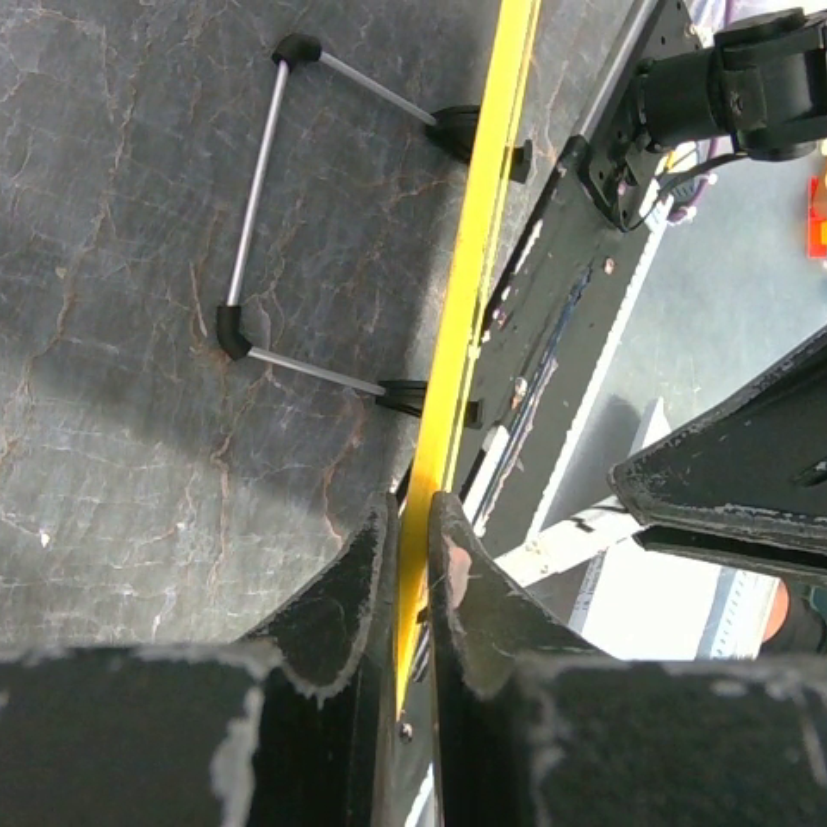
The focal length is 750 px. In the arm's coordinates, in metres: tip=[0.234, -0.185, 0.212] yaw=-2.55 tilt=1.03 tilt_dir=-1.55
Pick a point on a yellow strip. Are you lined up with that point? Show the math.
Yellow strip: at (469, 283)
Spot straight below the gripper: (76, 434)
Offset right in the picture ≈ 0.012 m
Offset up in the picture ≈ 0.045 m
Picture right, in the arm's axes = (cos(yaw), sin(yaw)) = (cos(-2.55), sin(-2.55)) = (-0.830, -0.558)
Picture up, in the arm's axes = (-sin(yaw), cos(yaw)) = (0.558, -0.830)
Move = offset right × picture right + offset up × picture up = 0.012 × (-0.830, -0.558) + 0.045 × (0.558, -0.830) = (0.015, -0.044) m
Target = tip + move = (0.234, -0.185) + (0.015, -0.044) = (0.249, -0.229) m
Length of the move = √(0.015² + (-0.044)²) = 0.046 m
Lined up (within 0.02 m)? 0.046 ≥ 0.02, so no
